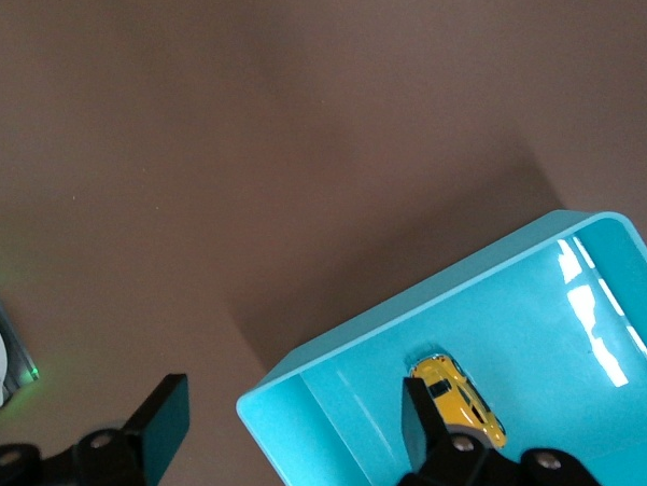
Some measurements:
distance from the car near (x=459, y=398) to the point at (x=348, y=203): 19.9 centimeters.
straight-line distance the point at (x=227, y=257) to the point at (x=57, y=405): 33.9 centimeters.
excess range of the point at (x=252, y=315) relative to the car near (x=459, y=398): 7.7 centimeters.
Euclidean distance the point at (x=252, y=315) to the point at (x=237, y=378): 8.0 centimeters.
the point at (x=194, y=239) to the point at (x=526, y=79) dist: 34.5 centimeters.
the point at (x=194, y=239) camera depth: 44.1 centimeters.
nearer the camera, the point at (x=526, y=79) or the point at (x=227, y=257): The point at (x=526, y=79).
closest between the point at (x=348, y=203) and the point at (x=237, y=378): The point at (x=348, y=203).
